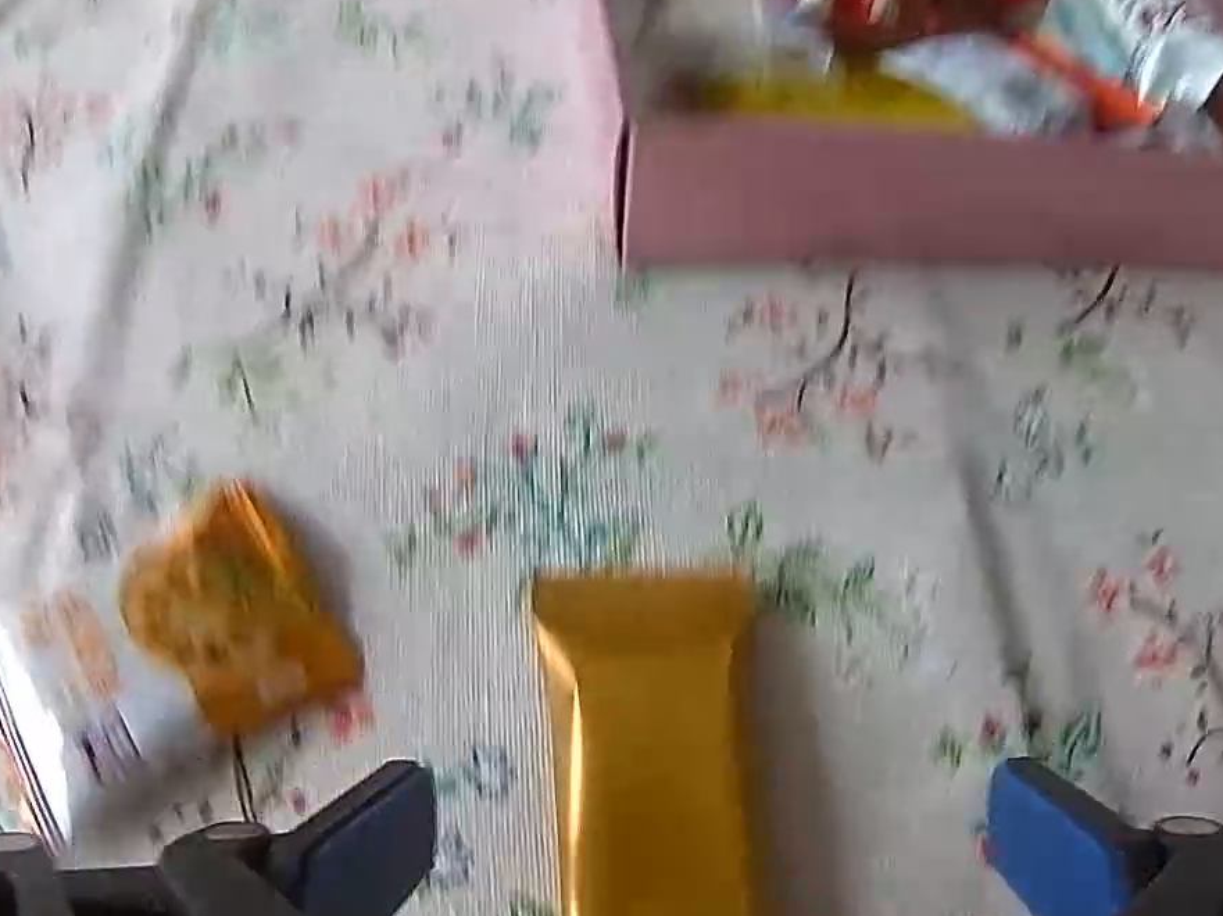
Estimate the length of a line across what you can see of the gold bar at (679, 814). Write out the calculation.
Real size ≈ 3.2 cm
Opposite edges: (558, 822), (747, 810)
Apparent size = √((747 - 558)² + (822 - 810)²) = 189 px
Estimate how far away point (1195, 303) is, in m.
0.259
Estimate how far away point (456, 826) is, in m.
0.174
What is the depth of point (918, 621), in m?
0.201
